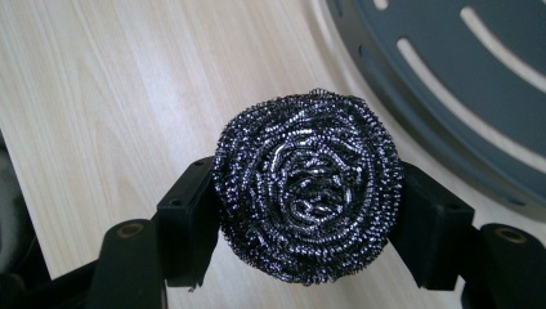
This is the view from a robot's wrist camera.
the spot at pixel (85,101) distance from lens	18.8 cm
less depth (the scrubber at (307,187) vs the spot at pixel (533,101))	the scrubber at (307,187)
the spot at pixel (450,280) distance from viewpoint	6.8 cm
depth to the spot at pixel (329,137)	6.6 cm
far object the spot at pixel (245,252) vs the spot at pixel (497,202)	the spot at pixel (497,202)
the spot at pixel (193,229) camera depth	6.5 cm
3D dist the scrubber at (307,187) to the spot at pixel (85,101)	18.7 cm
